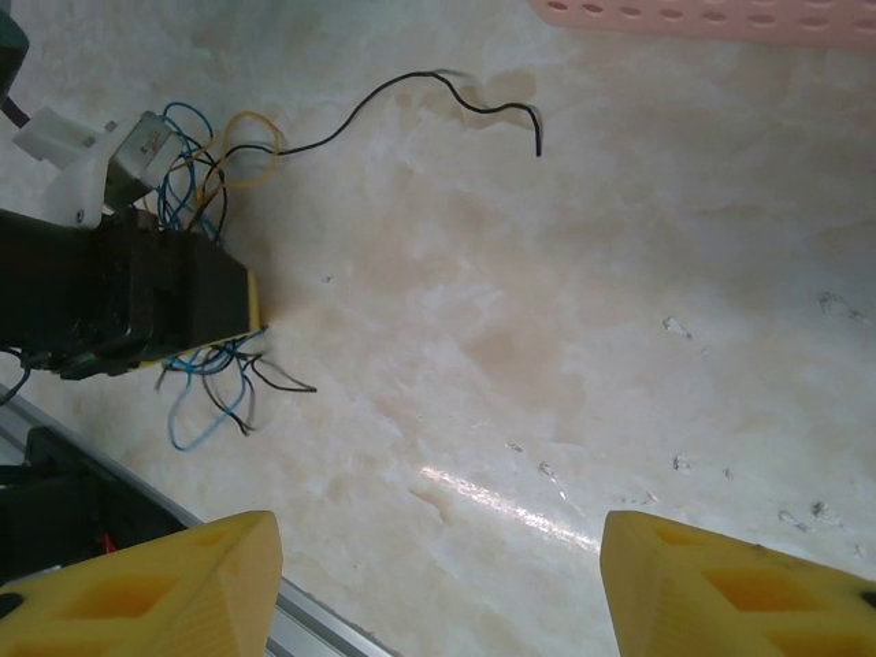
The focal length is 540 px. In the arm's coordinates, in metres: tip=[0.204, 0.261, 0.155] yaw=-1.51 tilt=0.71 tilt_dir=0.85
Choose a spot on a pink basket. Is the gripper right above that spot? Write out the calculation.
Pink basket: pixel (843, 23)
Going straight down, the gripper lands at: (626, 428)
Offset right in the picture ≈ 0.074 m
Offset up in the picture ≈ 0.142 m
Picture right, in the arm's axes = (cos(yaw), sin(yaw)) = (cos(-1.51), sin(-1.51)) = (0.061, -0.998)
Picture up, in the arm's axes = (-sin(yaw), cos(yaw)) = (0.998, 0.061)
Move = offset right × picture right + offset up × picture up = 0.074 × (0.061, -0.998) + 0.142 × (0.998, 0.061) = (0.146, -0.065) m
Goal = tip + move = (0.204, 0.261) + (0.146, -0.065) = (0.350, 0.196) m
Length of the move = √(0.146² + (-0.065)²) = 0.160 m
Lined up (within 0.02 m)? 0.160 ≥ 0.02, so no
